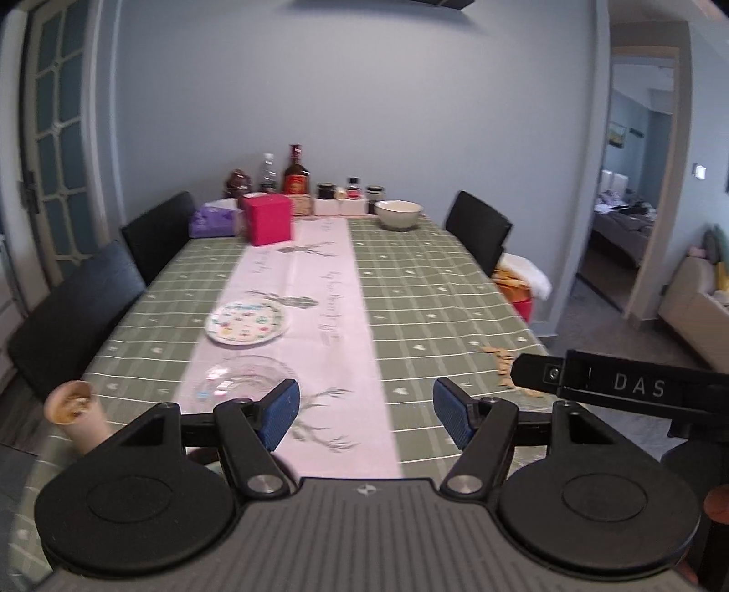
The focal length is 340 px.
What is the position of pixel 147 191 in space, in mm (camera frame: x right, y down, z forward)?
(-867, -448, 1098)

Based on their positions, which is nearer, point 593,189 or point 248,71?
point 248,71

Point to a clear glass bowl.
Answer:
(241, 380)

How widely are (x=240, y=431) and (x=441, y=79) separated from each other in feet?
4.37

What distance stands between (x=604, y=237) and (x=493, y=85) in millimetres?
3054

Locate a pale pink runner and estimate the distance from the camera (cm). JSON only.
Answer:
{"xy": [328, 291], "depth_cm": 69.2}

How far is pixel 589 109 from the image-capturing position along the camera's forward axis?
1112 millimetres

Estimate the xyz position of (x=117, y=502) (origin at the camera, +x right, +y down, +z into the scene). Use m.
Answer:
(-0.047, 0.038, 0.043)

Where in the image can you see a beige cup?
[77,421]

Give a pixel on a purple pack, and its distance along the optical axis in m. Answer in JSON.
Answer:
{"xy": [213, 221], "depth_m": 0.928}

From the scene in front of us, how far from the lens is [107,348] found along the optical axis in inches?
18.81

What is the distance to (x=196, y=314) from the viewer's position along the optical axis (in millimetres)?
595

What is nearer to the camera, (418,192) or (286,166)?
(286,166)

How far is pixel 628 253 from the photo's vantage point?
9.299ft

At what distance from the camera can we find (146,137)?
0.99 m

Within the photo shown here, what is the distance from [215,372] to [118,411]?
0.17 metres

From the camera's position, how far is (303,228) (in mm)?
1036

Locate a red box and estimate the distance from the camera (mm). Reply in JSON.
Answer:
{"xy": [268, 218], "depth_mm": 875}

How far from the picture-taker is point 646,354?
169.1cm

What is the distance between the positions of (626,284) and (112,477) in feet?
11.85

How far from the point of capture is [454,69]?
1.02m

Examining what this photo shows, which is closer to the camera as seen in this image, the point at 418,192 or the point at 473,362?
the point at 473,362
